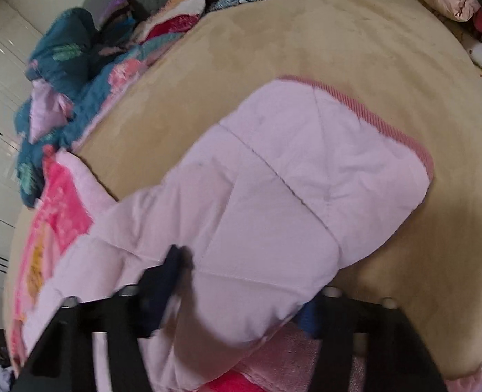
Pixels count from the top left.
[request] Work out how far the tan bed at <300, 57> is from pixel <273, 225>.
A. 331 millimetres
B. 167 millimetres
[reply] B
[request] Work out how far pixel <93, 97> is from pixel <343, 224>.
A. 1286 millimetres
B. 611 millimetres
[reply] B
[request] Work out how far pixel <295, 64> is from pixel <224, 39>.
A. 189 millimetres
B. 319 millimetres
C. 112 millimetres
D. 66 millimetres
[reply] A
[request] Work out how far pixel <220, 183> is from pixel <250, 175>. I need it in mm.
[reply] 18 millimetres
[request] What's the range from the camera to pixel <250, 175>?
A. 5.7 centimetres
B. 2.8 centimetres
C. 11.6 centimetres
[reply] C
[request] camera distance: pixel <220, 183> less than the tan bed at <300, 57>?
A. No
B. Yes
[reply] B
